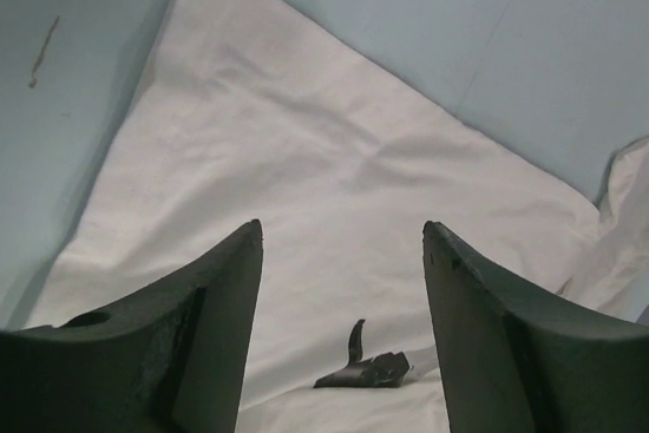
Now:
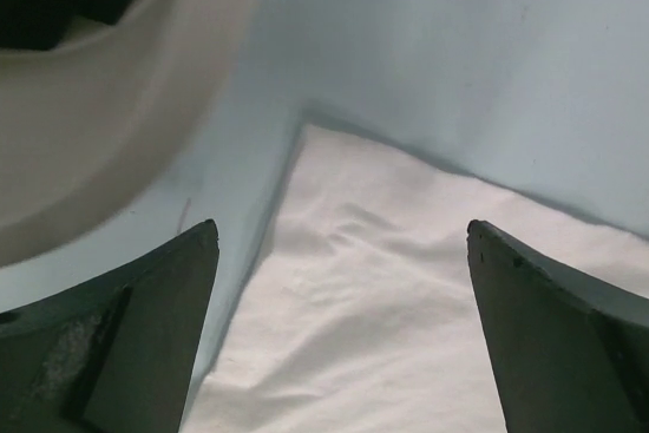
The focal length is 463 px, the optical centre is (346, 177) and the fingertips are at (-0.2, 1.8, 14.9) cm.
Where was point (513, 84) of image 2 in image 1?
out of view
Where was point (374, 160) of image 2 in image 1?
[254, 1]
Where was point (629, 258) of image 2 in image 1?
[444, 130]
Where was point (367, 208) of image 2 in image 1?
[245, 53]
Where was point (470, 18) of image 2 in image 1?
out of view
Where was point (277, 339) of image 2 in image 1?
[147, 202]
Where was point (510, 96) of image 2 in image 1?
out of view
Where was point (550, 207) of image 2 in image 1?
[390, 72]
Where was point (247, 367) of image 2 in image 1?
[112, 237]
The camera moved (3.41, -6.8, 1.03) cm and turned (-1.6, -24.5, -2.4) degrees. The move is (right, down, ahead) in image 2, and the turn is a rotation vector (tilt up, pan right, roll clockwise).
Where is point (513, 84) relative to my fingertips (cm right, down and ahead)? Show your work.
Match in image 1: out of view, so can't triangulate
Depth by eye ≈ 16.2 cm
Right of the camera = (x − centre x) × depth / focal length = (513 − 346) × 16.2 / 463 = 5.8 cm
Down from the camera = (y − centre y) × depth / focal length = (84 − 177) × 16.2 / 463 = -3.3 cm
From the fingertips = (right, down, depth) − fingertips = (5.8, -3.3, 16.2) − (-0.2, 1.8, 14.9) = (6.0, -5.1, 1.3) cm
Is that point where the fingertips would close? no
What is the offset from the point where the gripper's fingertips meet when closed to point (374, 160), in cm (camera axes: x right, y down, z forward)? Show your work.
Match in image 1: (254, 1)
Lens distortion: small
Without the rotation = (254, 1) rotated by (1.6, 24.5, 2.4) degrees = (463, -16)
Shift in y = -16 − 160 = -176 px
Pixels from centre = -16 − 177 = -193 px
Depth = (focal length × move down − pixels from centre × move ahead) / shift = (463 × (-6.8) − (-193) × 1.03) / (-176) = (-3148.4 − (-198.79)) / (-176) = -2949.61 / (-176) = 16.8 cm
Right of the camera = (x − centre x) × depth / focal length = (374 − 346) × 16.8 / 463 = 1.0 cm
Down from the camera = (y − centre y) × depth / focal length = (160 − 177) × 16.8 / 463 = -0.6 cm
From the fingertips = (right, down, depth) − fingertips = (1.0, -0.6, 16.8) − (-0.2, 1.8, 14.9) = (1.2, -2.4, 1.9) cm
Is that point where the fingertips would close? no
